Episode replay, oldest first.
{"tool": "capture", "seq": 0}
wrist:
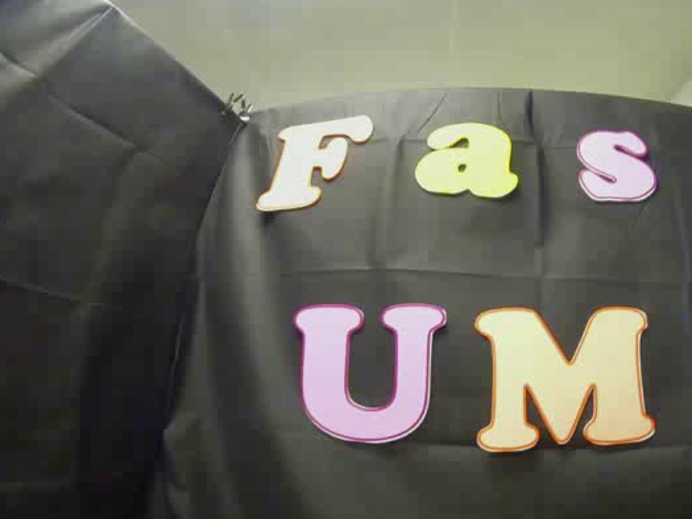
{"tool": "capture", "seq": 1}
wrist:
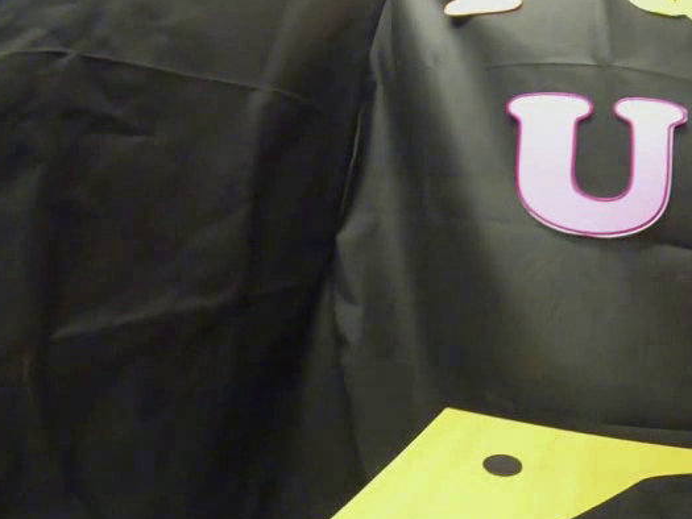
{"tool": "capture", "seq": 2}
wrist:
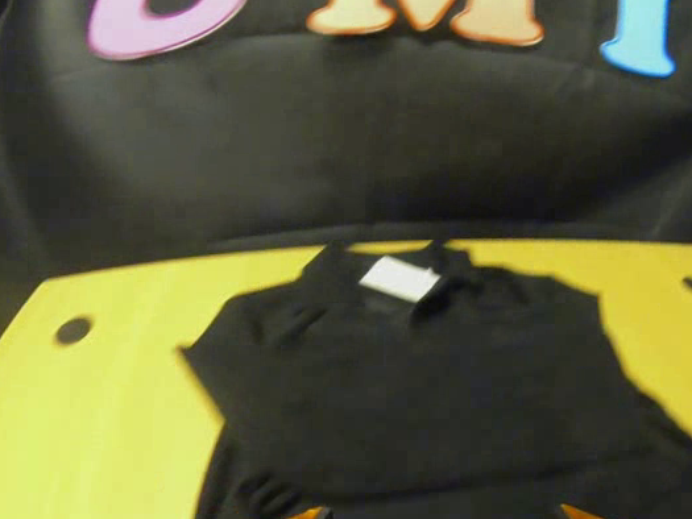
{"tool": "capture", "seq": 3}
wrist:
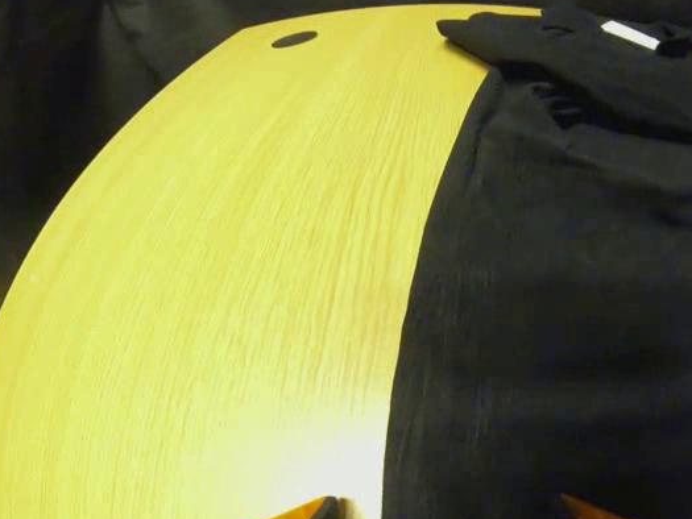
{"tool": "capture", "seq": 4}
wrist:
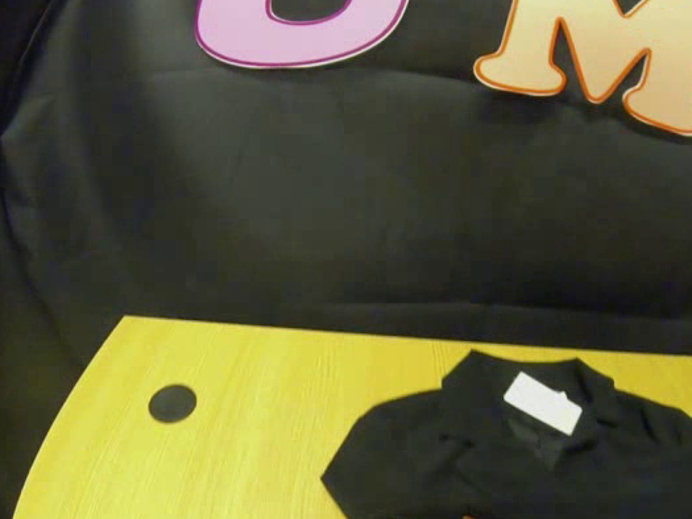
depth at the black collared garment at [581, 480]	256 mm
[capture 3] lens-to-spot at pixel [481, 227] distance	172 mm
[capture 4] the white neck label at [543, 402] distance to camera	354 mm
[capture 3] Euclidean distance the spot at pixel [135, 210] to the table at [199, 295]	112 mm
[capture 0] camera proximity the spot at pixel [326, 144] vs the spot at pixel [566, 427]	The spot at pixel [566, 427]
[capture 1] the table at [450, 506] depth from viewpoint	357 mm
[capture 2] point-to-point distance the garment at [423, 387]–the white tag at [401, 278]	177 mm
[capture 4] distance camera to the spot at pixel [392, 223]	537 mm
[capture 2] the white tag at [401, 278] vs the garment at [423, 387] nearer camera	The garment
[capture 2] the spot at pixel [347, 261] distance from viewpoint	495 mm
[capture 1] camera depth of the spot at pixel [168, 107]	497 mm
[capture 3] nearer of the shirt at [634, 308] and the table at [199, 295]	The shirt
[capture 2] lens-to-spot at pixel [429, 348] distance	326 mm
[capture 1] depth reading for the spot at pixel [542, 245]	641 mm
